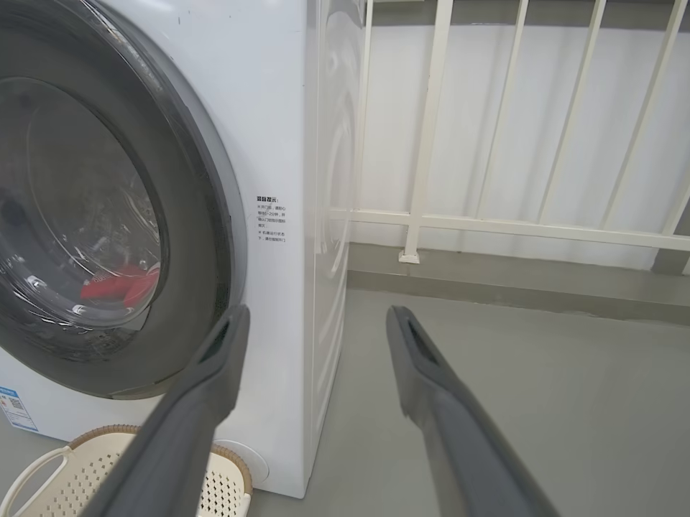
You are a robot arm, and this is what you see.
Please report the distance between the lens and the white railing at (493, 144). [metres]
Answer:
1.28 m
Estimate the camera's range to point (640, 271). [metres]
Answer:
1.40 m
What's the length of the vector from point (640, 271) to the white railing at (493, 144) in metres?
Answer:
0.75 m
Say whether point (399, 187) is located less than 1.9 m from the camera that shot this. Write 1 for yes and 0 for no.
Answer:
1
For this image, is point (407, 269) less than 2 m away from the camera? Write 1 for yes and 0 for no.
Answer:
1
